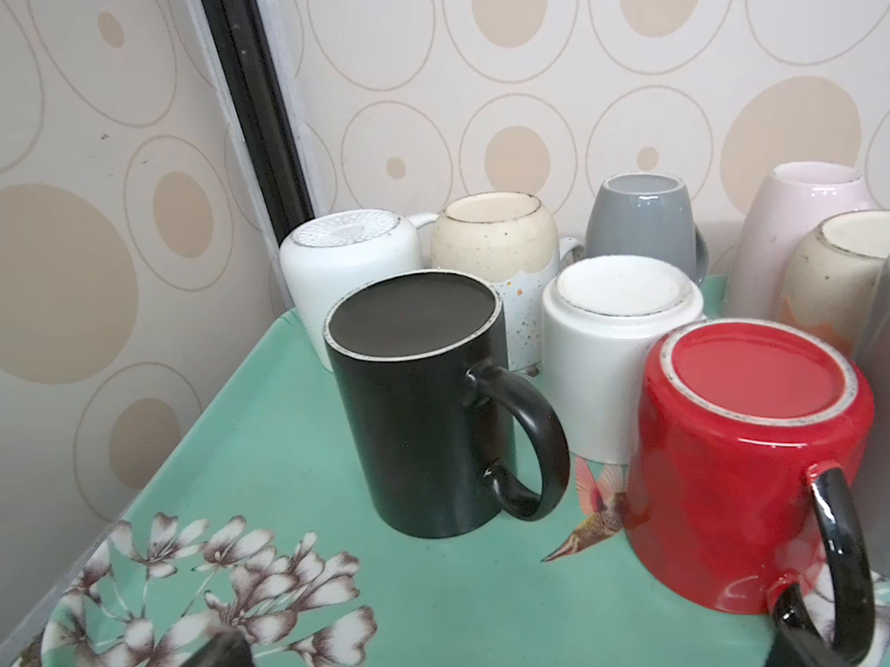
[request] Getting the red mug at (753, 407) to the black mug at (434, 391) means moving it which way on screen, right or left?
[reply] left
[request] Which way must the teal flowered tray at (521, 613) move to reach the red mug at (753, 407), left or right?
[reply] right
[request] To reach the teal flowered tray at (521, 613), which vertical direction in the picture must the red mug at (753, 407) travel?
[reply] down
